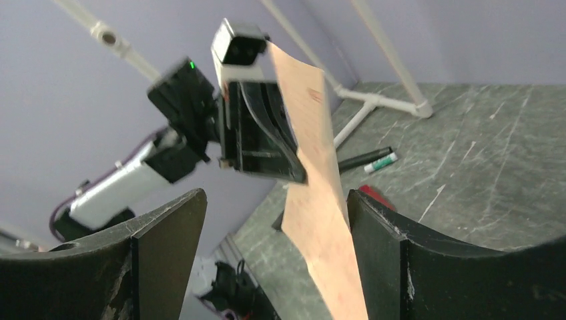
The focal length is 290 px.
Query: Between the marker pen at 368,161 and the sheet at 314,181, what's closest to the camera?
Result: The sheet is nearer the lens.
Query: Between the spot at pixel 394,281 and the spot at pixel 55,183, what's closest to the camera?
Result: The spot at pixel 394,281 is nearer the lens.
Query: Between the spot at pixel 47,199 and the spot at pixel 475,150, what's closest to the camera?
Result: The spot at pixel 475,150 is nearer the lens.
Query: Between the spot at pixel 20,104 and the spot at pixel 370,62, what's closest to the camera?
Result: The spot at pixel 20,104 is nearer the lens.
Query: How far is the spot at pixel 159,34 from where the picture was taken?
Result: About 75.1 cm from the camera.
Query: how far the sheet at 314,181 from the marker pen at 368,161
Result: Just about 52.3 cm.
